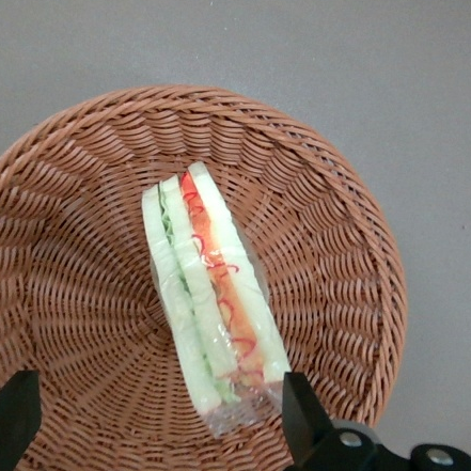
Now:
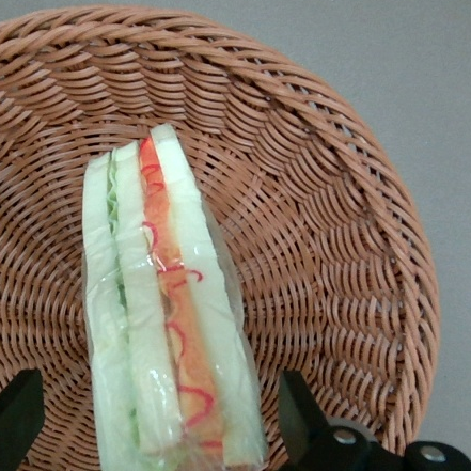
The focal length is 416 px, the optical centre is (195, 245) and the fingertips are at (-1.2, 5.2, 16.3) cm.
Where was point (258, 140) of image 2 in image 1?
[266, 169]
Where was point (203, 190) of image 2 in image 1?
[226, 207]
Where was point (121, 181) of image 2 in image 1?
[170, 206]
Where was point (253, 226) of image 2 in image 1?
[266, 232]
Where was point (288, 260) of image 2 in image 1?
[294, 255]
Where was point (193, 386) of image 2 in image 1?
[241, 336]
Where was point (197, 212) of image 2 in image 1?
[229, 225]
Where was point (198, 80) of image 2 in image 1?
[221, 131]
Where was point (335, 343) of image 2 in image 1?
[334, 316]
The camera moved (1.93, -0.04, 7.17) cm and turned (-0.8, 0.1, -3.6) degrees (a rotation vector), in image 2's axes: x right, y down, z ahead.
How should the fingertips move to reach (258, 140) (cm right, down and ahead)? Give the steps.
In image 1: (266, 169)
Lens distortion: small
With the camera's turn undone = (266, 169) rotated by (0.8, -0.1, 3.6) degrees = (270, 168)
Parallax in y = 168 - 140 = 28 px
Pixels from centre = 168 - 245 = -77 px
Depth = (focal length * move down - pixels from centre * move ahead) / parallax = (416 * (-0.04) - (-77) * 7.17) / 28 = (-16.64 - (-552.09)) / 28 = 535.45 / 28 = 19.1 cm
Right of the camera = (x - centre x) * depth / focal length = (258 - 195) * 19.1 / 416 = 2.9 cm
Down from the camera = (y - centre y) * depth / focal length = (140 - 245) * 19.1 / 416 = -4.8 cm
Offset = (right, down, depth) - fingertips = (2.9, -4.8, 19.1) - (-1.2, 5.2, 16.3) = (4.1, -10.0, 2.8) cm
Between the fingers? no
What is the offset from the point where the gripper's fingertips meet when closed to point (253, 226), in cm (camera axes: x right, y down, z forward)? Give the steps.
In image 1: (266, 232)
Lens distortion: small
With the camera's turn undone = (266, 232) rotated by (0.8, -0.1, 3.6) degrees = (266, 231)
Parallax in x = 266 - 253 = 13 px
Pixels from centre = 266 - 195 = 71 px
Depth = (focal length * move right - pixels from centre * move ahead) / parallax = (416 * 1.93 - 71 * 7.17) / 13 = (802.88 - 509.07) / 13 = 293.81 / 13 = 22.6 cm
Right of the camera = (x - centre x) * depth / focal length = (253 - 195) * 22.6 / 416 = 3.2 cm
Down from the camera = (y - centre y) * depth / focal length = (226 - 245) * 22.6 / 416 = -1.0 cm
Offset = (right, down, depth) - fingertips = (3.2, -1.0, 22.6) - (-1.2, 5.2, 16.3) = (4.4, -6.2, 6.3) cm
Between the fingers? no
